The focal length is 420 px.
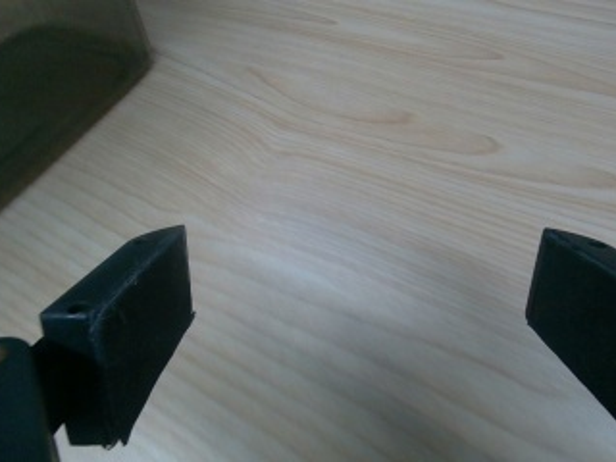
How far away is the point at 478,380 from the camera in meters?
0.132

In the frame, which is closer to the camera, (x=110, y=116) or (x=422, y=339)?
(x=422, y=339)

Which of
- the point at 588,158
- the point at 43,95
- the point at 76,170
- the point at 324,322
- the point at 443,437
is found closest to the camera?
the point at 443,437

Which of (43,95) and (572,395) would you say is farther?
(43,95)

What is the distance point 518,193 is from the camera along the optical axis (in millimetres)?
169

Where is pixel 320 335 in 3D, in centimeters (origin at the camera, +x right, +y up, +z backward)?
(0.4, -3.7, -14.6)

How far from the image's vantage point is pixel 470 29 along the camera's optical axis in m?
0.232

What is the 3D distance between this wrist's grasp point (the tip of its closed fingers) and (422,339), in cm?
5.1

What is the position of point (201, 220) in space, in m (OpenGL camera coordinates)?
(-0.046, 0.005, -0.181)

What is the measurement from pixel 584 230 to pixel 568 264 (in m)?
0.092

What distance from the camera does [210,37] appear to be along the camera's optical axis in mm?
257

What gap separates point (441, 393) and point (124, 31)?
0.920 feet

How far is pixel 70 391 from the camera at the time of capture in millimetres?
65

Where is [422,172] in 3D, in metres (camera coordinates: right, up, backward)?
(0.050, 0.025, -0.180)

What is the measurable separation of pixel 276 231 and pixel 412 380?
7.7cm

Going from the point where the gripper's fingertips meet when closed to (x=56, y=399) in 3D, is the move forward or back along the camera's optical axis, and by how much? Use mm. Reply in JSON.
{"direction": "back", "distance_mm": 48}

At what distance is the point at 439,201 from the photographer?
171 millimetres

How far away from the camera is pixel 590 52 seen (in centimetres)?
21.0

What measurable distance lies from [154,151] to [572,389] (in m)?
0.198

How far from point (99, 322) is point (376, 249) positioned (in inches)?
4.56

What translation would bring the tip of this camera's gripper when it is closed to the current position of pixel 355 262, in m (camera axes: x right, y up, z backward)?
(0.007, -0.006, -0.048)

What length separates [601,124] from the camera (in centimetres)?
18.3

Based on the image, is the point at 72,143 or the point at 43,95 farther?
the point at 43,95

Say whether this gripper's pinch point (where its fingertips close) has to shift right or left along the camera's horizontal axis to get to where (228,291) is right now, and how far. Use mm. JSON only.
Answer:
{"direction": "left", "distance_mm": 42}

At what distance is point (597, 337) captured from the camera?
0.245ft

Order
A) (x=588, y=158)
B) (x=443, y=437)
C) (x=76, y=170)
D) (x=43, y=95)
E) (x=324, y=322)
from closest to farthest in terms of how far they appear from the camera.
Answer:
1. (x=443, y=437)
2. (x=324, y=322)
3. (x=588, y=158)
4. (x=76, y=170)
5. (x=43, y=95)

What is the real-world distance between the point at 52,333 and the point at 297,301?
99mm
